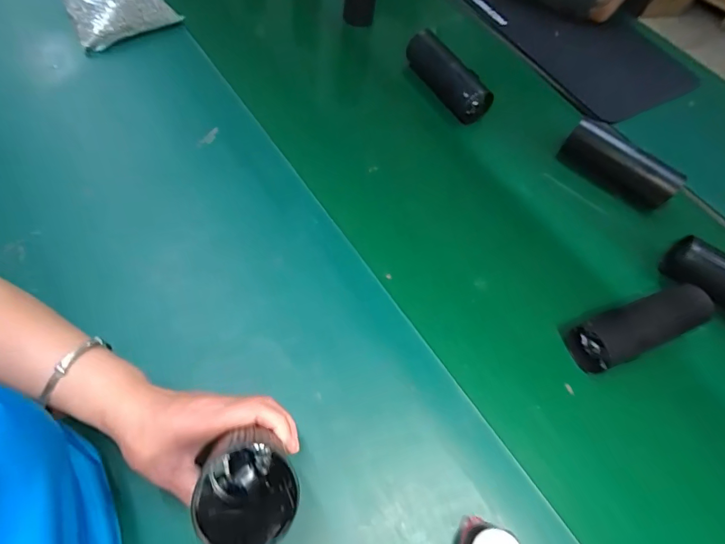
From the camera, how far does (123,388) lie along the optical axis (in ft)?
0.994

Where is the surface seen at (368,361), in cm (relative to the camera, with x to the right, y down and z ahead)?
(0.6, 9.2, 42.2)

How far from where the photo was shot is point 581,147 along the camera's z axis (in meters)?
0.616

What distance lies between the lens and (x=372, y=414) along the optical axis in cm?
39.9

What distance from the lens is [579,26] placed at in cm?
85.8

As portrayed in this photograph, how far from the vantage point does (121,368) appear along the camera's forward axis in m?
0.316

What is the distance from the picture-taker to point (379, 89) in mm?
781

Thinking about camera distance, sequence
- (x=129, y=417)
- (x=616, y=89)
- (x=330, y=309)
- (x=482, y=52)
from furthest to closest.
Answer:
(x=482, y=52) → (x=616, y=89) → (x=330, y=309) → (x=129, y=417)

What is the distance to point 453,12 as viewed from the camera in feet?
3.198

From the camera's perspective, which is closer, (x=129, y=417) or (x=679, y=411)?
(x=129, y=417)

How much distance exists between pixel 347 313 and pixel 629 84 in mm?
842

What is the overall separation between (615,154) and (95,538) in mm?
726

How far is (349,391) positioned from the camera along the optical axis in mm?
404

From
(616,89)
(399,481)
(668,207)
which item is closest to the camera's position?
(399,481)

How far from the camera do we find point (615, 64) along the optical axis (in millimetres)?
865

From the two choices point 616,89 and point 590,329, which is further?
point 616,89

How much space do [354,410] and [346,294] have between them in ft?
0.396

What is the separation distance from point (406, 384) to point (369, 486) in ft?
0.326

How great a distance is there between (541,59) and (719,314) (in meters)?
0.641

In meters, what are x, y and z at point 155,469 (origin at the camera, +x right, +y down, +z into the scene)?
(-0.142, 0.136, 0.282)

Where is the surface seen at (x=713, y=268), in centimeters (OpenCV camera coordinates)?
(42.9, -0.4, 50.1)

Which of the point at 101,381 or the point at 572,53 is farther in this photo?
the point at 572,53

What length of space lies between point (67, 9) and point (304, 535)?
75.9cm
